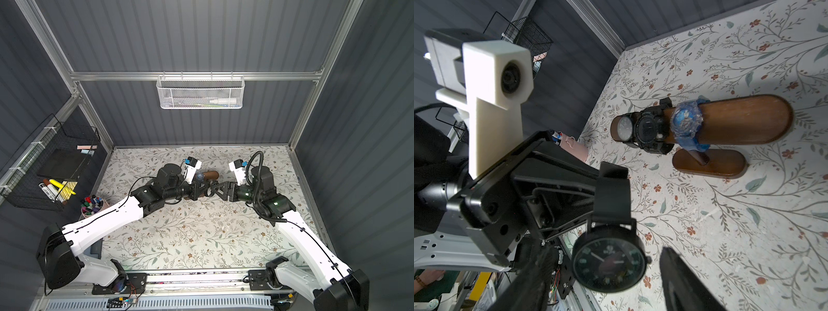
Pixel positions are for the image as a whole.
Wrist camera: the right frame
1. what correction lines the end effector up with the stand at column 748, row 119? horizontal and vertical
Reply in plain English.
In the plane perpendicular to the gripper's axis, the tool must move to align with the stand at column 748, row 119 by 14.2 cm right and 3.6 cm up.
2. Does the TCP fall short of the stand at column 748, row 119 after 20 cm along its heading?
No
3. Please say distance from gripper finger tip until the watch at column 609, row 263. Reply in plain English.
Distance from the claw tips to the watch at column 609, row 263 is estimated at 0.7 cm.
